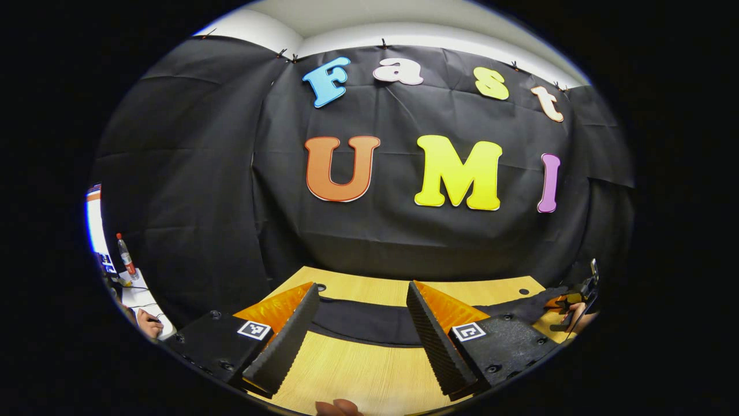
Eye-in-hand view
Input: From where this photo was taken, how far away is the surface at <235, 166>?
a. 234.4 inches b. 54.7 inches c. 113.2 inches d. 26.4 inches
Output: d. 26.4 inches
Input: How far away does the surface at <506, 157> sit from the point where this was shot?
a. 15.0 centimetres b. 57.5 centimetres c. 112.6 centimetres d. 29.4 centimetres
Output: b. 57.5 centimetres
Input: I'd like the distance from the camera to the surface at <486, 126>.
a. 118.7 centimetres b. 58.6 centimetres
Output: b. 58.6 centimetres
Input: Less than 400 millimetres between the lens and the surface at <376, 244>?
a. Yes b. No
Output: b. No
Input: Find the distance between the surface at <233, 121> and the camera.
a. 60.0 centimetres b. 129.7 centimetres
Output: a. 60.0 centimetres
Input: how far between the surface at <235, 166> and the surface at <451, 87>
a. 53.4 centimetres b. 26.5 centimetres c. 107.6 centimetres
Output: c. 107.6 centimetres
